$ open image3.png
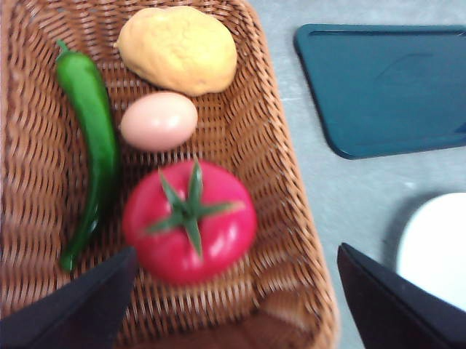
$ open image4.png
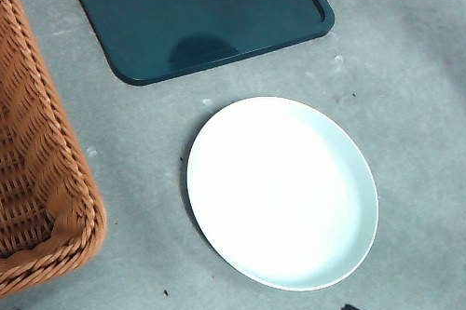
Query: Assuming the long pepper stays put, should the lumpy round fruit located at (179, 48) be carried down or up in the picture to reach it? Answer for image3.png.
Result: down
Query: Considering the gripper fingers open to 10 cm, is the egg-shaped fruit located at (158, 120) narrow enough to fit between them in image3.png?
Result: yes
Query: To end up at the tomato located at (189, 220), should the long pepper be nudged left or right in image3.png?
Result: right
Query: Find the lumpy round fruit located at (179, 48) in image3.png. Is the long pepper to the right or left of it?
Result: left
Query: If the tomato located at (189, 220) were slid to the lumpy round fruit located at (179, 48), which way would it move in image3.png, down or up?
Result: up
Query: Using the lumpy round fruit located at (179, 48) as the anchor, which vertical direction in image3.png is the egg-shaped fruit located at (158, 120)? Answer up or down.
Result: down
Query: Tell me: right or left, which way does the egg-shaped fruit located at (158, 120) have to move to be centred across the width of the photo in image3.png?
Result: right
